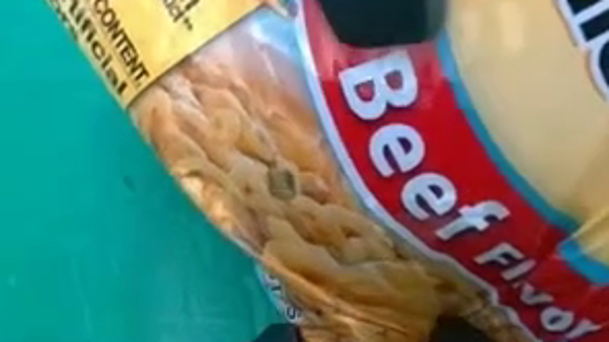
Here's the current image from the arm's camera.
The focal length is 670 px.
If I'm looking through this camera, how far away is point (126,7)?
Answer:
Looks like 8.9 centimeters.
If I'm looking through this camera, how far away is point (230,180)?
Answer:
Looks like 9.1 centimeters.
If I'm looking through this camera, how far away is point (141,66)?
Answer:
Looks like 9.0 centimeters.
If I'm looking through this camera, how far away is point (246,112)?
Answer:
Looks like 8.8 centimeters.
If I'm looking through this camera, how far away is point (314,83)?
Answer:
Looks like 8.4 centimeters.
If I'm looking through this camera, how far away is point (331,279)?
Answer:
Looks like 9.4 centimeters.
